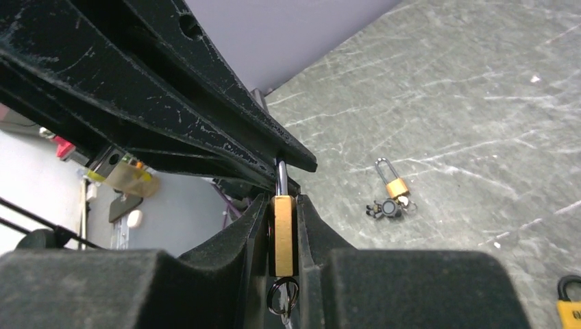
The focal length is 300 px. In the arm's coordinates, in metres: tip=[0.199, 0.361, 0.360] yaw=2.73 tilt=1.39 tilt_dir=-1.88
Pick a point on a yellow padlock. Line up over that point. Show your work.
Yellow padlock: pixel (565, 312)
Where the gripper would land: (284, 200)
Offset right in the picture: about 0.142 m
Offset up in the picture: about -0.045 m
Picture right, in the arm's axes = (cos(yaw), sin(yaw)) = (cos(2.73), sin(2.73)) = (-0.916, 0.400)
Picture up, in the arm's axes = (-sin(yaw), cos(yaw)) = (-0.400, -0.916)
Move = offset right * picture right + offset up * picture up = 0.142 * (-0.916, 0.400) + (-0.045) * (-0.400, -0.916) = (-0.112, 0.098) m
Goal = tip + move = (0.199, 0.361) + (-0.112, 0.098) = (0.087, 0.459) m
Length of the move = sqrt((-0.112)^2 + 0.098^2) = 0.149 m
Already lined up (within 0.02 m)? 0.149 >= 0.02, so no
